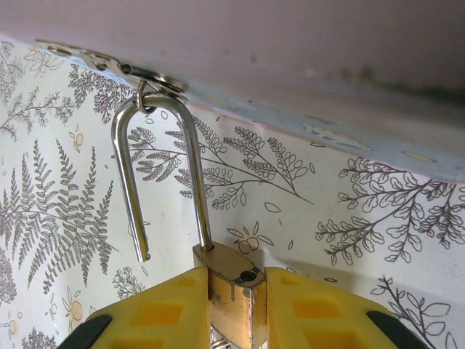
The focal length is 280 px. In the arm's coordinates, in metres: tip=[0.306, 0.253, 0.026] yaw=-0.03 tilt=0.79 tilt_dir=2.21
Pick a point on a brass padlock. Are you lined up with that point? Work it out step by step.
Brass padlock: pixel (232, 302)
Going straight down, the gripper lands at: (238, 282)
Gap right in the picture ≈ 0.002 m
Gap up in the picture ≈ -0.004 m
Picture right, in the arm's axes = (cos(yaw), sin(yaw)) = (cos(-0.03), sin(-0.03)) = (1.000, -0.030)
Picture up, in the arm's axes = (-sin(yaw), cos(yaw)) = (0.030, 1.000)
Move = gap right × picture right + gap up × picture up = 0.002 × (1.000, -0.030) + (-0.004) × (0.030, 1.000) = (0.002, -0.004) m
Target = tip + move = (0.306, 0.253) + (0.002, -0.004) = (0.308, 0.249) m
Length of the move = √(0.002² + (-0.004)²) = 0.004 m
Lined up (within 0.02 m)? 0.004 < 0.02, so yes
